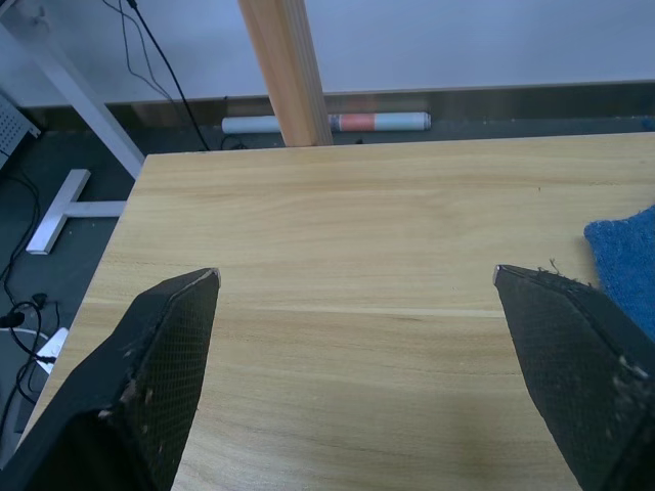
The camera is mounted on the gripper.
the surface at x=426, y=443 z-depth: 14.9 centimetres
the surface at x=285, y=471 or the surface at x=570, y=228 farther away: the surface at x=570, y=228
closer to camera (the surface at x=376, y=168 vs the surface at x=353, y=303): the surface at x=353, y=303
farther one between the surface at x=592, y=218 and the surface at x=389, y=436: the surface at x=592, y=218
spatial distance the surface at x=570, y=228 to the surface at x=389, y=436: 12.4 centimetres
